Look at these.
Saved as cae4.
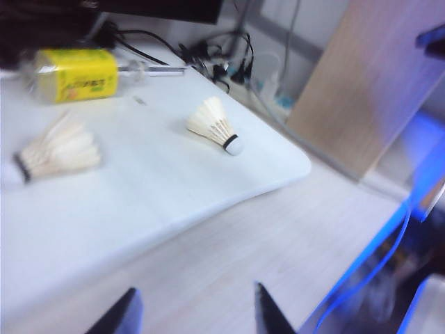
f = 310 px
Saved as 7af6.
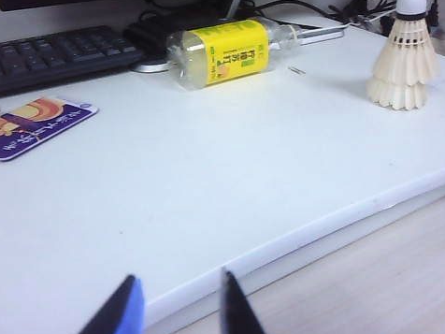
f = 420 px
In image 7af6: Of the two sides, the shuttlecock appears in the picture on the right.
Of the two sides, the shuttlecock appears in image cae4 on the left.
